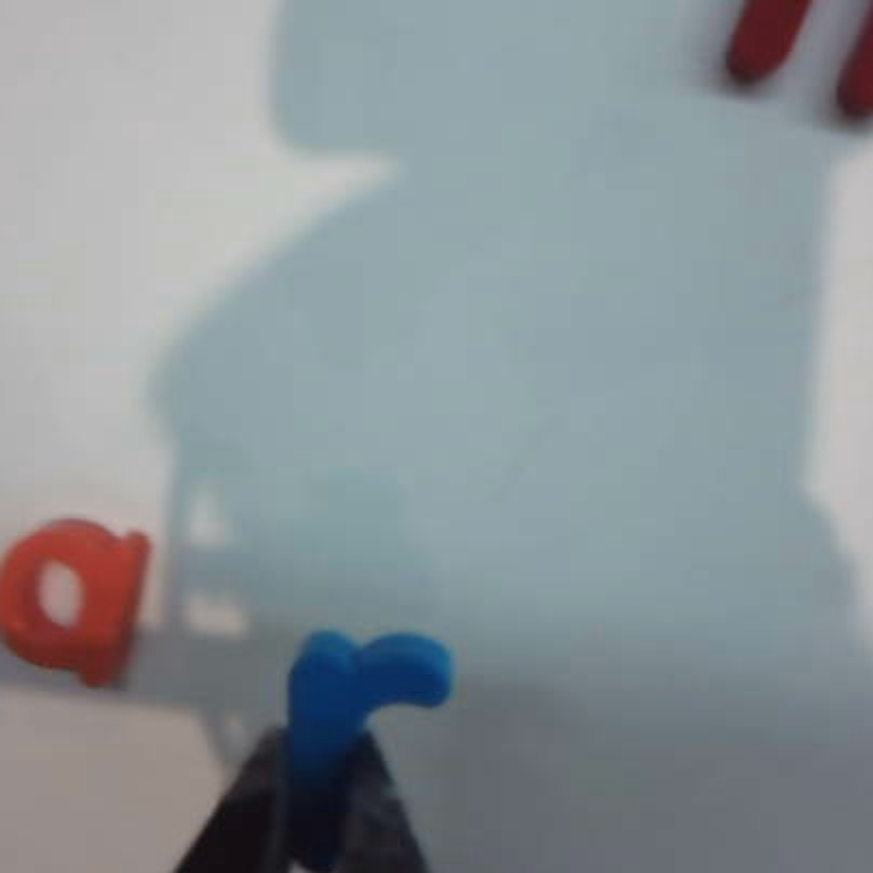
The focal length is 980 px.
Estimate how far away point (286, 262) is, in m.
0.14
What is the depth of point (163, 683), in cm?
14.9
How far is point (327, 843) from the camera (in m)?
0.10
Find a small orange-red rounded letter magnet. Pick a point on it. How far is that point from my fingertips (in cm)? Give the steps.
Where the fingertips would meet: pixel (318, 759), depth ≈ 9.6 cm
Small orange-red rounded letter magnet: pixel (106, 562), depth ≈ 14.6 cm
Ahead = object depth − fingertip depth = 14.6 − 9.6 = 5.0 cm
Right of the fingertips ≈ -3.6 cm
Down from the fingertips ≈ -1.0 cm
Straight-line distance = √(ahead² + right² + down²) = √(5.0² + (-3.6)² + (-1.0)²) = 6.2 cm
